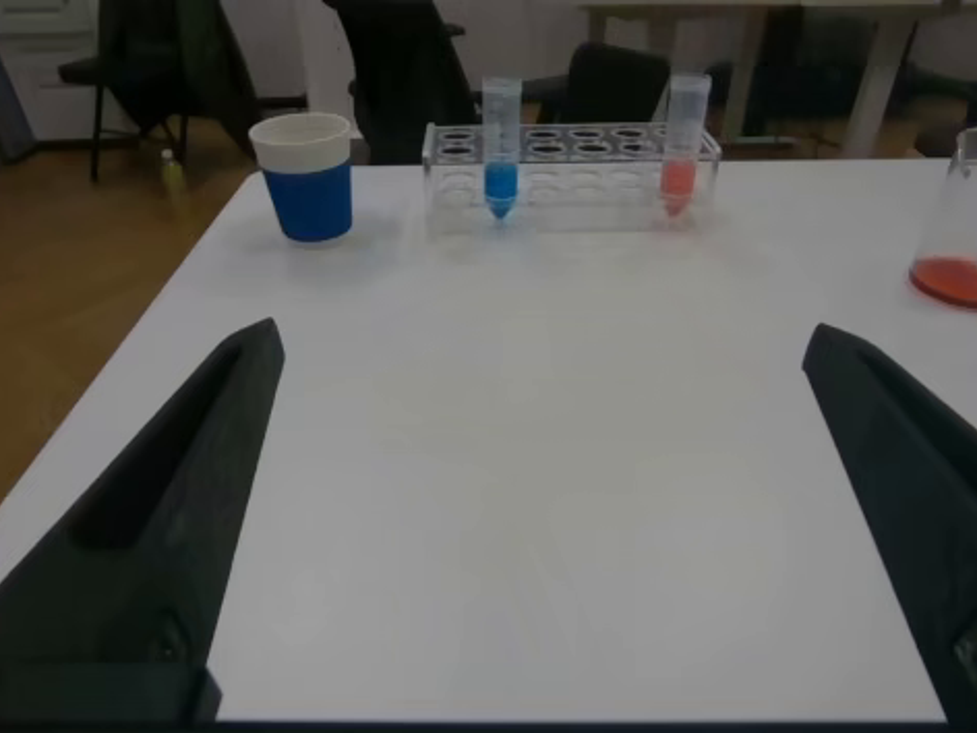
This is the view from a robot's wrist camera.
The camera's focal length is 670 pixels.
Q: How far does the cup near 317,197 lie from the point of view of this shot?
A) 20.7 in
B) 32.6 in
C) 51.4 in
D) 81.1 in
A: A
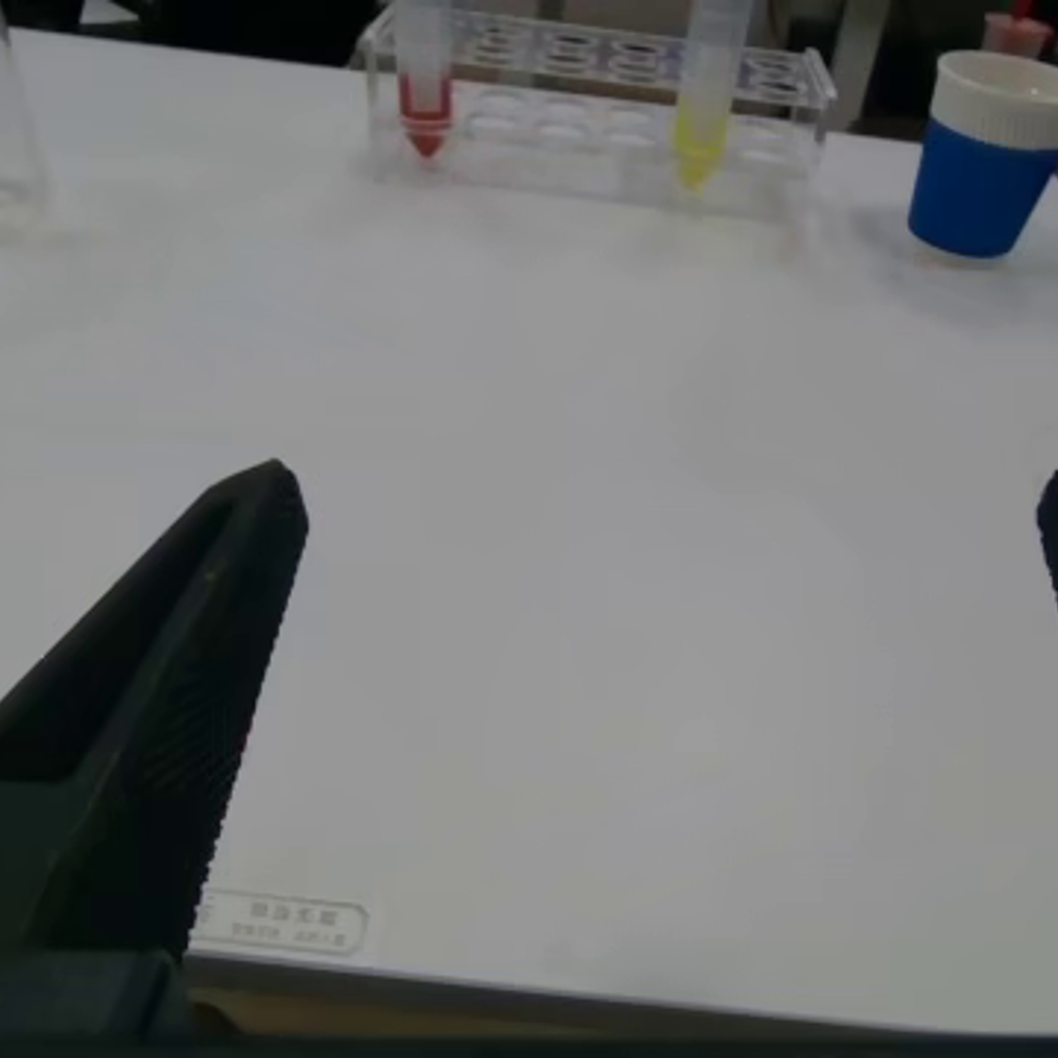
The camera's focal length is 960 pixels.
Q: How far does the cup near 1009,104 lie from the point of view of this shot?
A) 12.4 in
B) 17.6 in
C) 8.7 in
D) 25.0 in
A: B
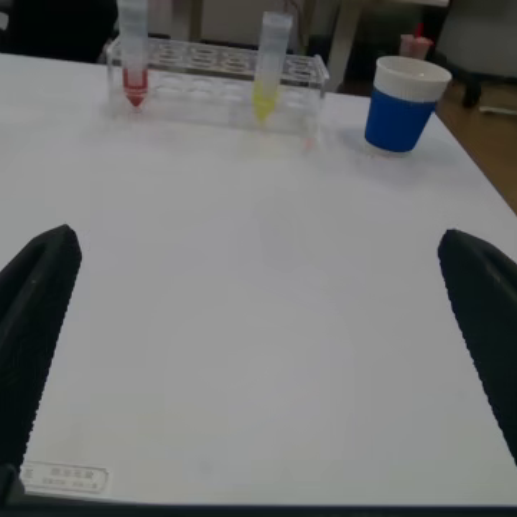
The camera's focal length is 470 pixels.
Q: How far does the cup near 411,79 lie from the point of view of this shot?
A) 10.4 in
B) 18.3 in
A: B
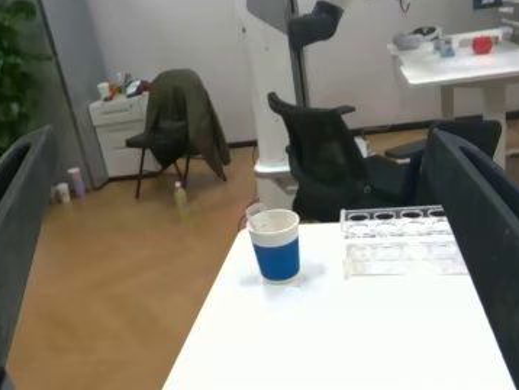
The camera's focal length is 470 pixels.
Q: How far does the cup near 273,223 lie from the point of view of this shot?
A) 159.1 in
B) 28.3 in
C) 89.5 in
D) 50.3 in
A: B
